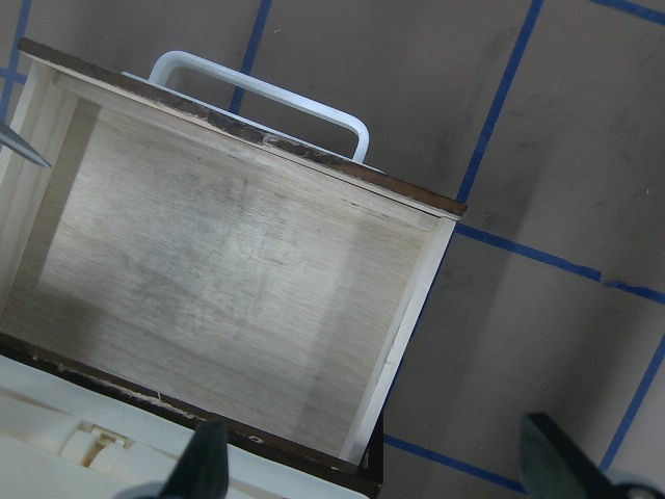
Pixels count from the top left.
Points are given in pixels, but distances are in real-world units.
Could you work out the distance between the point at 167,337 and the point at 621,184? Reply in plain English.
Straight line: 43.8 centimeters.
Could you work out the distance between the point at 103,120 and the point at 566,405? Reply in plain English.
Straight line: 51.5 centimeters.
Could you work out the distance between the point at 394,146 and the point at 502,54? Reply in plain English.
Straight line: 13.1 centimeters.
Tell which is farther away: the point at 566,405 or the point at 103,120. Reply in plain English.
The farther one is the point at 566,405.
Camera-to-point at 167,337 range? Reply in plain English.
It's about 39.4 centimeters away.
Please determine whether the point at 621,184 is closer to the camera than the point at 188,268.
No
Looking at this photo, what's the depth of the point at 502,54? Reply in plain English.
The camera is 45.4 centimeters from the point at 502,54.
